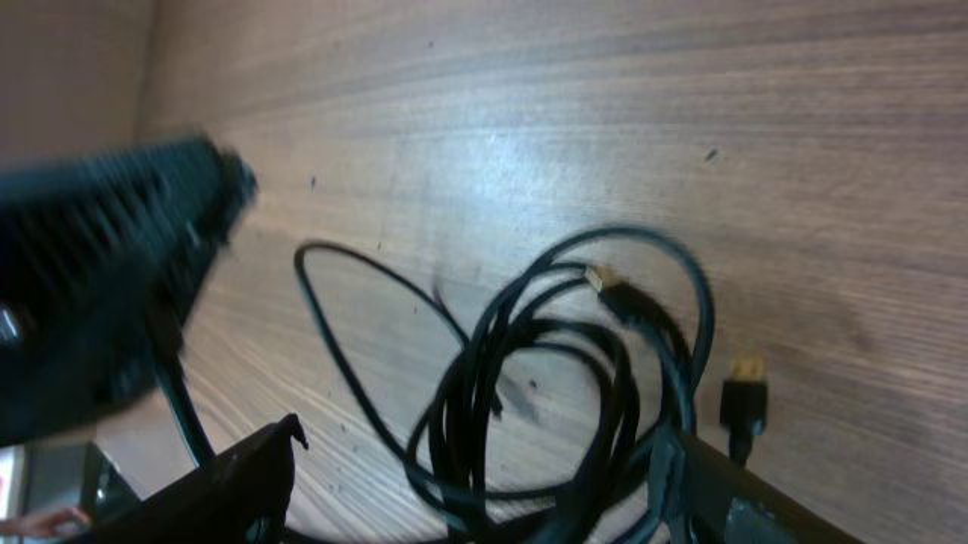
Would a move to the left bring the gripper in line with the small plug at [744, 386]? No.
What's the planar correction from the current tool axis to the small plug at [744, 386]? 13.0 centimeters right and 8.0 centimeters down.
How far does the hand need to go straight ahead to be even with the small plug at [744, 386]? 12.4 centimeters.
